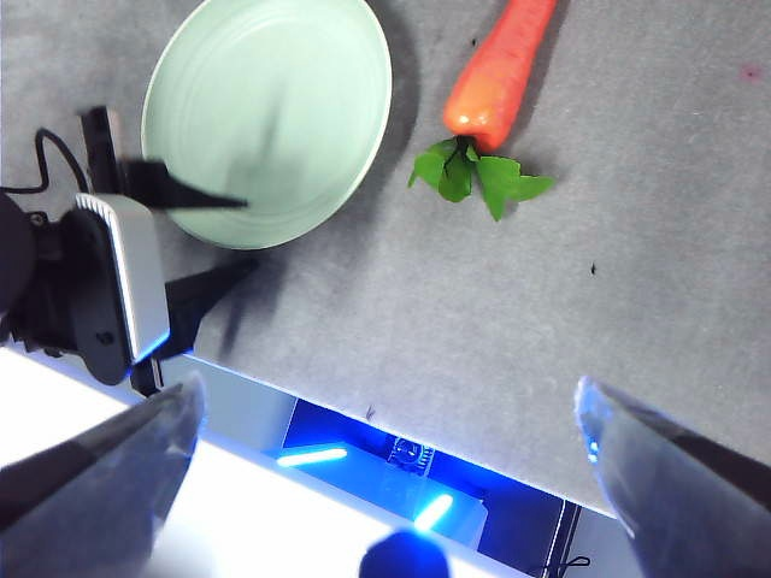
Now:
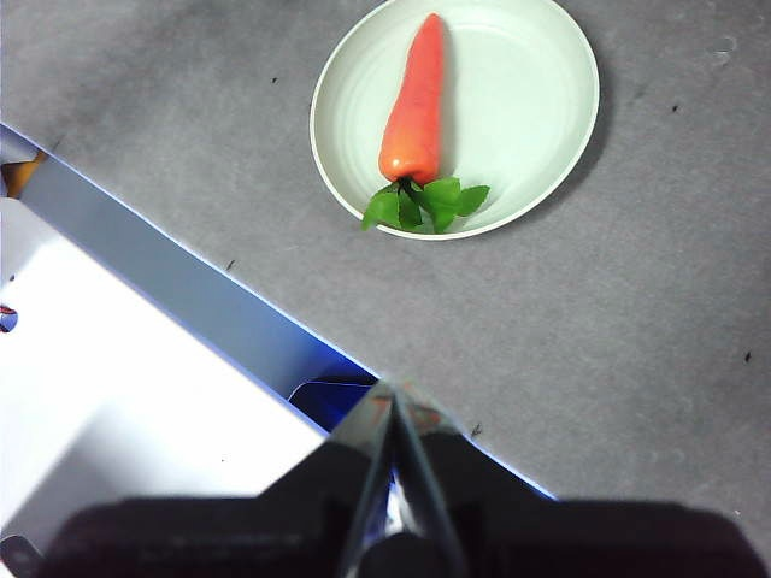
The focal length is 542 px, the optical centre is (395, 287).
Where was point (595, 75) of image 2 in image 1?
[382, 36]
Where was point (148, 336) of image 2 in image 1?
[72, 407]
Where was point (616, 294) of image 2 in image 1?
[461, 245]
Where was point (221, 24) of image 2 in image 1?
[55, 91]
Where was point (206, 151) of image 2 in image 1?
hidden
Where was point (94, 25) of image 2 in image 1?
out of view
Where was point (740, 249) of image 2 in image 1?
[562, 166]
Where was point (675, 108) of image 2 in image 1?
[473, 43]
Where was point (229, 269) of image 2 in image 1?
hidden
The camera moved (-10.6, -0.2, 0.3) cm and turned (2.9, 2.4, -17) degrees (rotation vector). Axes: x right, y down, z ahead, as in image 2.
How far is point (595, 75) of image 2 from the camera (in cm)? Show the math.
Match in image 1: (382, 36)
Lens distortion: small
Corrected for the turn = (382, 36) rotated by (-2.9, -2.4, 17) degrees = (428, 72)
Parallax in x = 428 - 595 = -167 px
Pixels from centre = 428 - 395 = 33 px
Depth = (focal length * move right - pixels from centre * move ahead) / parallax = (542 * (-10.6) - 33 * 0.3) / (-167) = (-5745.2 - 9.9) / (-167) = -5755.1 / (-167) = 34.5 cm
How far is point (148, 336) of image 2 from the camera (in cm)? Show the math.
Match in image 1: (72, 407)
Lens distortion: small
Corrected for the turn = (72, 407) rotated by (-2.9, -2.4, 17) degrees = (12, 332)
Parallax in x = 12 - 148 = -136 px
Pixels from centre = 12 - 395 = -383 px
Depth = (focal length * move right - pixels from centre * move ahead) / parallax = (542 * (-10.6) - (-383) * 0.3) / (-136) = (-5745.2 - (-114.9)) / (-136) = -5630.3 / (-136) = 41.4 cm
